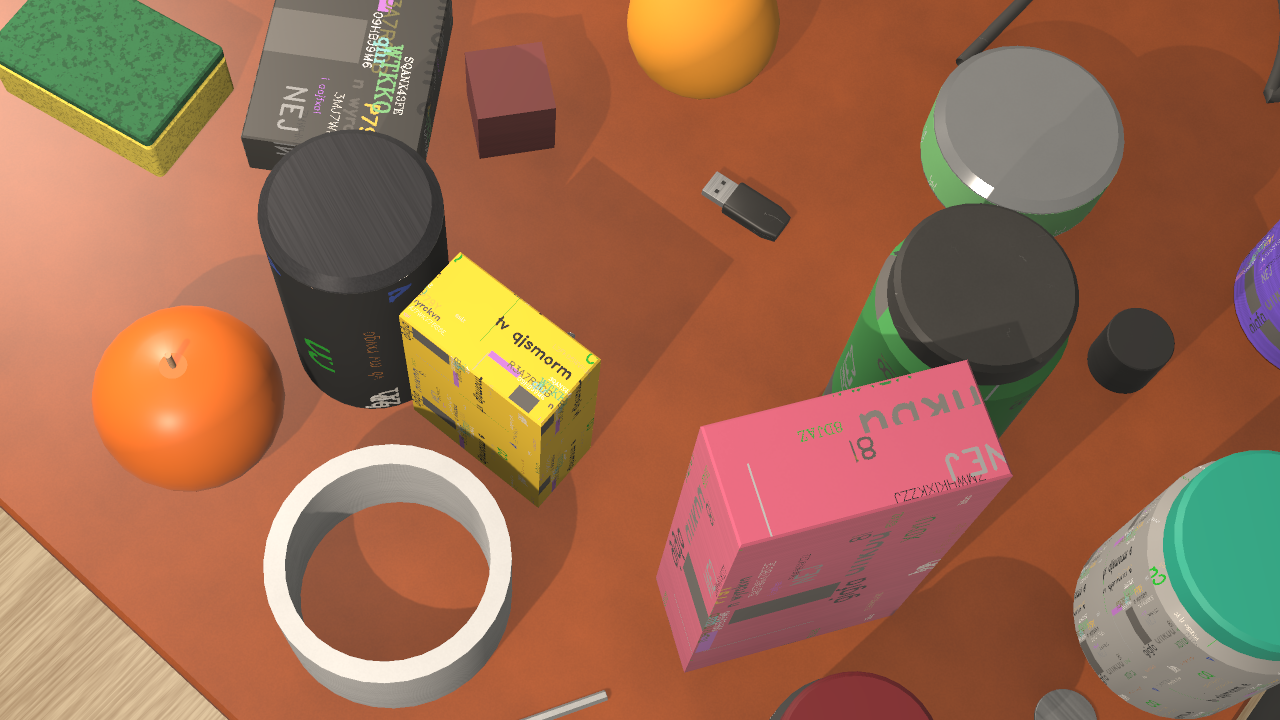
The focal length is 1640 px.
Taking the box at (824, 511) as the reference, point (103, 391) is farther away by 12.7 cm.
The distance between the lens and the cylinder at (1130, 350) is 68.9 cm.
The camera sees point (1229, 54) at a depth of 78.4 cm.
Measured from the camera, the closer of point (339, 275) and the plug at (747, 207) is point (339, 275).
